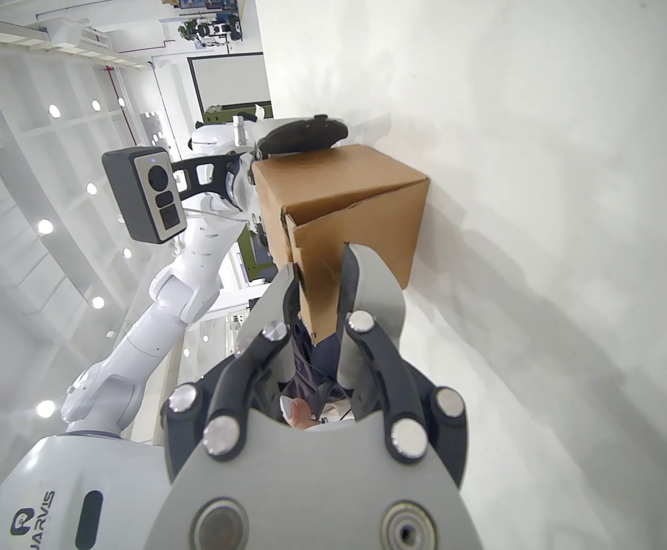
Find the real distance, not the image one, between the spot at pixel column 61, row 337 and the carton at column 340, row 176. Just about 17.7 feet.
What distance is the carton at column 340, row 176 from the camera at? Somewhere near 0.4 feet.
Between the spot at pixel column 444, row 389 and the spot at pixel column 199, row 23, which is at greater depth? It would be the spot at pixel column 199, row 23.
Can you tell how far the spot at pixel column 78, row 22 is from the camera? The spot at pixel column 78, row 22 sits about 12.3 feet away.
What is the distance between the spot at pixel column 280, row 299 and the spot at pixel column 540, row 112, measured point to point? It comes to 0.3 feet.
